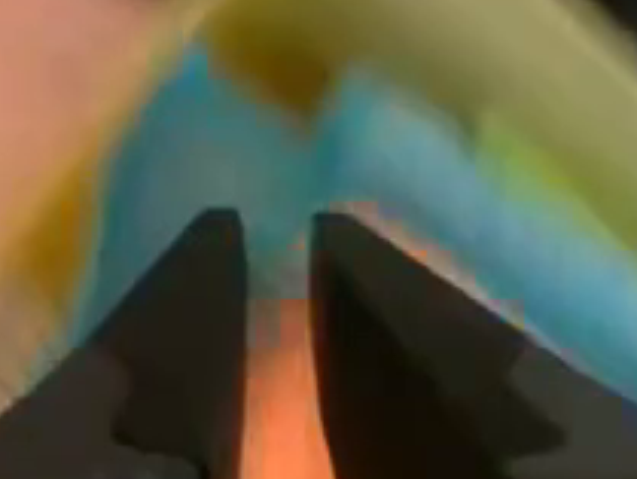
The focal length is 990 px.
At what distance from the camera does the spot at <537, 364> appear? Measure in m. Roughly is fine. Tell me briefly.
The spot at <537, 364> sits 0.08 m from the camera.
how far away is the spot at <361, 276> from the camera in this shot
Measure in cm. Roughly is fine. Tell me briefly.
Along the camera's viewing axis, the spot at <361, 276> is 9 cm out.
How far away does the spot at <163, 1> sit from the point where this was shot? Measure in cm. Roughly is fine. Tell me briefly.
Looking through the camera, the spot at <163, 1> is about 16 cm away.
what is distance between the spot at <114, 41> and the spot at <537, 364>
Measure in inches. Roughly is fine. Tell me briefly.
distance from the spot at <114, 41> to the spot at <537, 364> is roughly 4 in
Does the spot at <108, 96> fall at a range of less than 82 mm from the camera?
no
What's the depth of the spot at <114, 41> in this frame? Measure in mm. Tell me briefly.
The camera sees the spot at <114, 41> at a depth of 160 mm.
